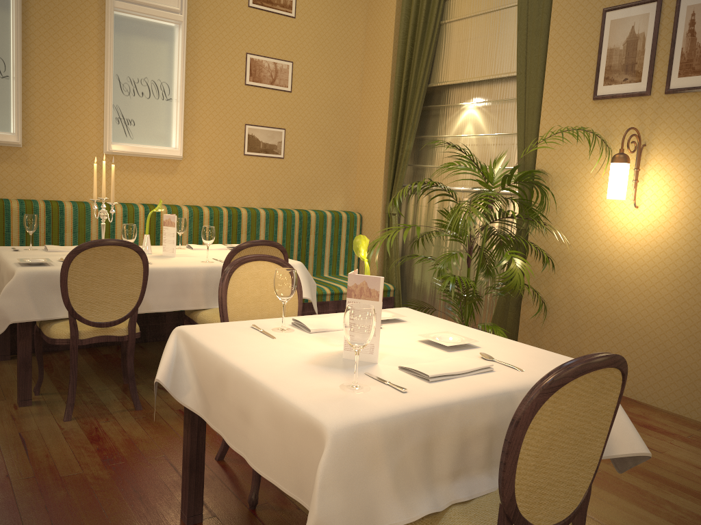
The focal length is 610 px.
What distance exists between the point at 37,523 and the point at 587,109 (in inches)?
160

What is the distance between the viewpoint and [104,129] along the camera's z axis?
5034mm

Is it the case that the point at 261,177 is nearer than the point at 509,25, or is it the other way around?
the point at 509,25

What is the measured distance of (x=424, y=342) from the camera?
2.20 m

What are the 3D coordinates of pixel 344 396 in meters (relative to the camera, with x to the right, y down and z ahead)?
(-0.02, 0.35, 1.58)

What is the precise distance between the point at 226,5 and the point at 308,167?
1694 millimetres

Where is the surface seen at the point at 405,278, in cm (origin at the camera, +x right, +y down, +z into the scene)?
(57, 17, 624)

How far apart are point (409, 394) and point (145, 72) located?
455cm

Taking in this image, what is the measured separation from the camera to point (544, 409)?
4.44ft

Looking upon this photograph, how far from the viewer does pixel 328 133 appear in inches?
249

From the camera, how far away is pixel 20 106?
4.62 meters

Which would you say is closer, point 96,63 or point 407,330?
point 407,330

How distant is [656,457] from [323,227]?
3.84m

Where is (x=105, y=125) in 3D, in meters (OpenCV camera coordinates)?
(-2.03, -1.14, 5.03)

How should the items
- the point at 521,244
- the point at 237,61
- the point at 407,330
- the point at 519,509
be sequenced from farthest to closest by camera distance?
the point at 237,61 → the point at 521,244 → the point at 407,330 → the point at 519,509

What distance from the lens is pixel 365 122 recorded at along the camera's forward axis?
644 centimetres

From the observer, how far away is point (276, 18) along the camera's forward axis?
5795mm

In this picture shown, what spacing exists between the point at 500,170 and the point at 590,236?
813 millimetres

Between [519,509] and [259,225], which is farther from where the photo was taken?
[259,225]

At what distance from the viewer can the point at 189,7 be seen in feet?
17.4

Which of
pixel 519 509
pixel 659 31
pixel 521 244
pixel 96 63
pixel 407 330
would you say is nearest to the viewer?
pixel 519 509

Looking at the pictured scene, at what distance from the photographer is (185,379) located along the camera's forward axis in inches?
81.7

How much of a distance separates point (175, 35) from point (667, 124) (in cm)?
401
